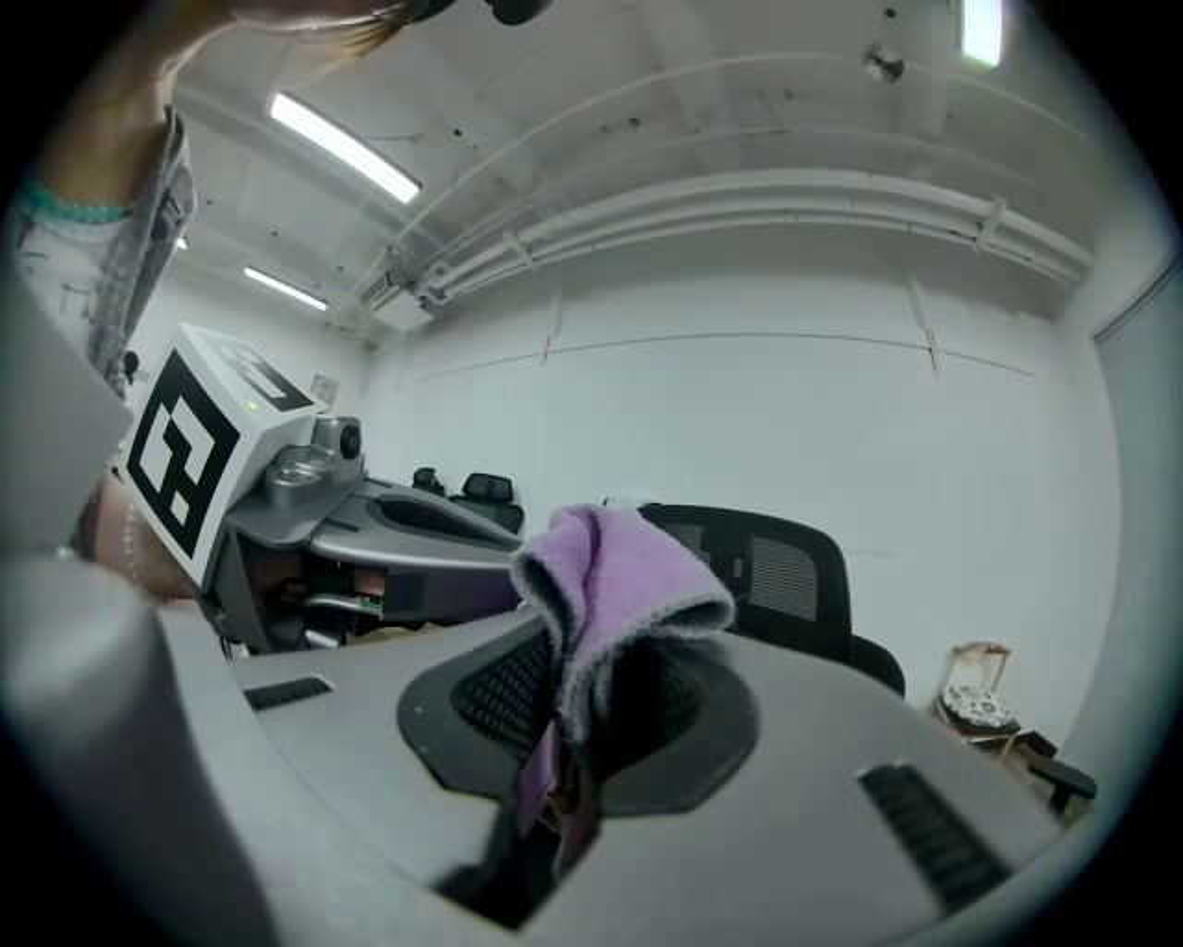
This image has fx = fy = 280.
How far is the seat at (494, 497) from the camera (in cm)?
187.0
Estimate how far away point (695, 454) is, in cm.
136.2
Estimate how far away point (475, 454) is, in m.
2.098
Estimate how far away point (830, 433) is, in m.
1.074
